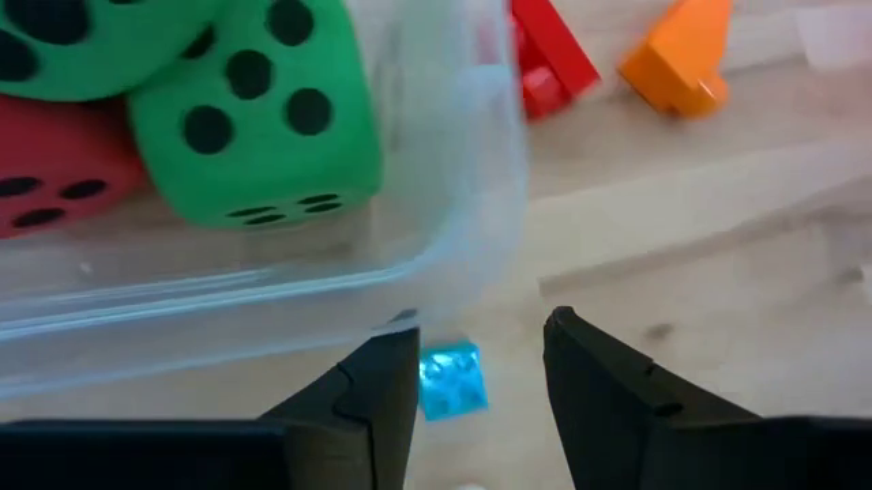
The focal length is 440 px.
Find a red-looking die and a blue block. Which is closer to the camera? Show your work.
Red-looking die: pixel (55, 177), depth ~ 14.1 cm
Blue block: pixel (451, 380), depth ~ 21.5 cm
Depths: 14.1 < 21.5
Answer: red-looking die
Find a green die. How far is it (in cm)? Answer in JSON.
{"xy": [252, 129], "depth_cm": 13.7}
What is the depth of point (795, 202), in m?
0.28
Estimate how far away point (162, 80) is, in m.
0.13
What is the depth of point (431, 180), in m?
0.20
